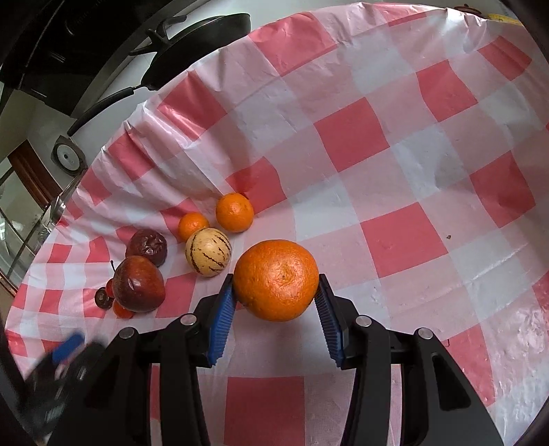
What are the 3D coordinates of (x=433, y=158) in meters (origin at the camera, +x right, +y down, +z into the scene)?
(0.137, -0.057, 0.141)

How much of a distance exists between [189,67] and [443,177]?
0.789 ft

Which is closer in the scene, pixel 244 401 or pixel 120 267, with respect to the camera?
pixel 244 401

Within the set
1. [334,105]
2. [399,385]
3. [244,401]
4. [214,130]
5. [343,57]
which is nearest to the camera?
[399,385]

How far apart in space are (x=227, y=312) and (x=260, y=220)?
0.143 meters

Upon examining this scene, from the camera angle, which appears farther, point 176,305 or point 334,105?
point 176,305

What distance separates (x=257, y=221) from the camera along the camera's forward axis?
0.230 metres

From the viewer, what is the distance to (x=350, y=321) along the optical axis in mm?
77

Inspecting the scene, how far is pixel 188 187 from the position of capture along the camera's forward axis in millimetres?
228

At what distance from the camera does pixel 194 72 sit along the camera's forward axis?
14.3cm

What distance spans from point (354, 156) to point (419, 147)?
62 mm

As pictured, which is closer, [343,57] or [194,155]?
[343,57]

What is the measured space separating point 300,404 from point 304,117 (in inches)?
8.42

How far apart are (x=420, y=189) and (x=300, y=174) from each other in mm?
114

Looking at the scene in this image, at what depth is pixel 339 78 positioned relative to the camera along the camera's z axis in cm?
14.2

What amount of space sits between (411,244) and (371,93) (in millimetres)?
128

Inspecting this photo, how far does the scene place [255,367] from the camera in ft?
0.394

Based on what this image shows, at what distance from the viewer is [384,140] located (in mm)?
162

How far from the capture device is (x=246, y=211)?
0.216m

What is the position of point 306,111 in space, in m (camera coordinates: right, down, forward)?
(0.028, -0.097, 0.166)

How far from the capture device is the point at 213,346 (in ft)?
0.222

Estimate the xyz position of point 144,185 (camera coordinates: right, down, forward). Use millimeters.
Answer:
(-156, -46, 221)

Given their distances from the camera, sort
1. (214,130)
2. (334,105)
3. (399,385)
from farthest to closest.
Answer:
(214,130) → (334,105) → (399,385)
